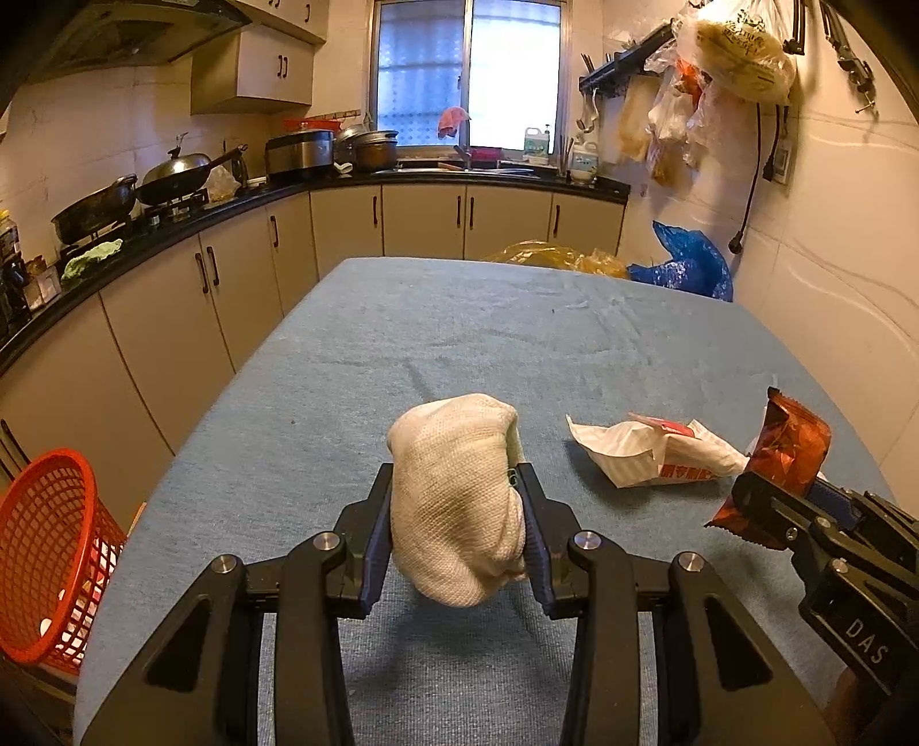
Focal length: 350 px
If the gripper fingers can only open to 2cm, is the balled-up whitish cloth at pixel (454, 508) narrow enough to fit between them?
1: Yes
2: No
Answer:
2
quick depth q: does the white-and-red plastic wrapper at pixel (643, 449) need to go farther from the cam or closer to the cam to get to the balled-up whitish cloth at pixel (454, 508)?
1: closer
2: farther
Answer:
1
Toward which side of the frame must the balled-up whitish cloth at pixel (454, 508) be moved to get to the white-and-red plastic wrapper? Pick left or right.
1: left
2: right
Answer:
2
